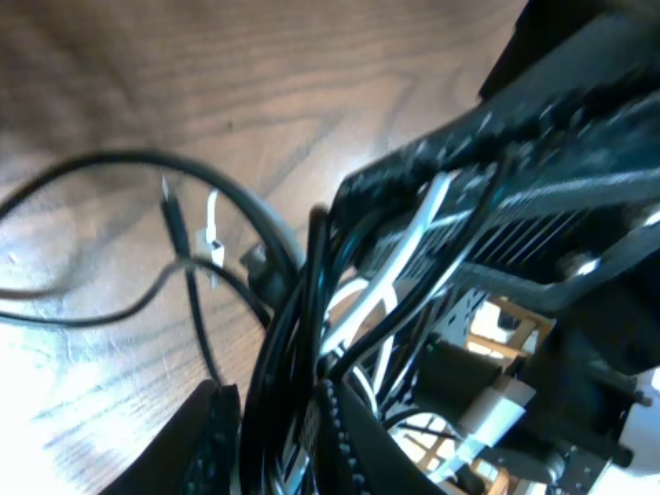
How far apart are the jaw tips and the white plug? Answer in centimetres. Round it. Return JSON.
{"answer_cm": 13}
